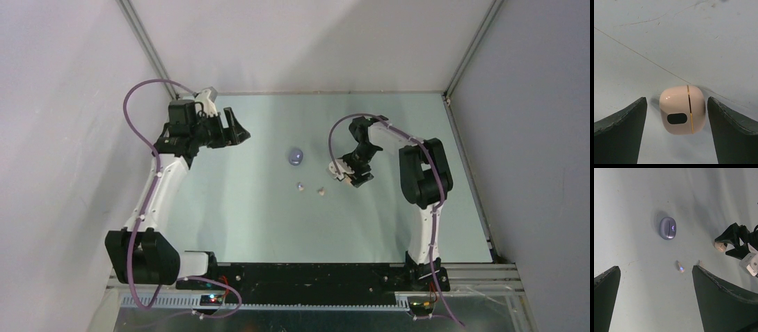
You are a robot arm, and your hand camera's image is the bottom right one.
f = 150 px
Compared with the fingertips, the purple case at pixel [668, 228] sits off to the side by 3.1 cm right.
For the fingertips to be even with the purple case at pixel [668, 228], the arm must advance 21.8 cm.
